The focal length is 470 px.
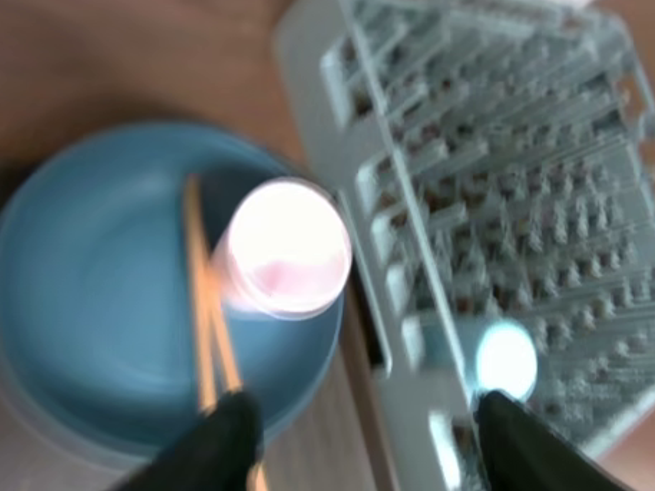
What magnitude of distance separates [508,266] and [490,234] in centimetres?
3.9

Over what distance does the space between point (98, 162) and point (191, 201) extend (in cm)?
6.1

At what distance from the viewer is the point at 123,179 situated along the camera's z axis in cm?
30.5

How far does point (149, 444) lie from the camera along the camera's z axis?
0.261 m

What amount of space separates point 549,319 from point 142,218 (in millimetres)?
415

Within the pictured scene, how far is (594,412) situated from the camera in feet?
1.602

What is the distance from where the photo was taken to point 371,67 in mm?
327

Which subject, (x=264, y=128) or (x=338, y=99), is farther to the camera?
(x=264, y=128)

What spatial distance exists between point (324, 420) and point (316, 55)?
284 mm

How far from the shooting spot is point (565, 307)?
508 mm

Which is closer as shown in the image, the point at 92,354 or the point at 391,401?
the point at 92,354

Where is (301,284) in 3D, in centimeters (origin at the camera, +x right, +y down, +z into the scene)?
(-1.4, 2.3, 27.4)

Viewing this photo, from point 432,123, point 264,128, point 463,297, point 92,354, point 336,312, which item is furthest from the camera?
point 432,123

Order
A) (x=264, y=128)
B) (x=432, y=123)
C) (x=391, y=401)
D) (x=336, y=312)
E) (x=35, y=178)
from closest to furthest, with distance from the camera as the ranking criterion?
(x=35, y=178), (x=336, y=312), (x=391, y=401), (x=264, y=128), (x=432, y=123)

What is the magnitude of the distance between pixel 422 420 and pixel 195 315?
0.178m

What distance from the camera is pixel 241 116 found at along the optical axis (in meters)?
0.381

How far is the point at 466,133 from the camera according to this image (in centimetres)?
49.9

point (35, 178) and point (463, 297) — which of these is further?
point (463, 297)

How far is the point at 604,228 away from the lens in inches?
22.85

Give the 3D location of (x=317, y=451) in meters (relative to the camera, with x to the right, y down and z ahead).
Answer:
(-0.007, 0.152, 0.343)

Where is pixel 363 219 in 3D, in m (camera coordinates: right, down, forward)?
(0.028, -0.020, 0.353)

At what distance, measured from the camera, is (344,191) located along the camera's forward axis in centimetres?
36.7

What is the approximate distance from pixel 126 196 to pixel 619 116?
609 mm
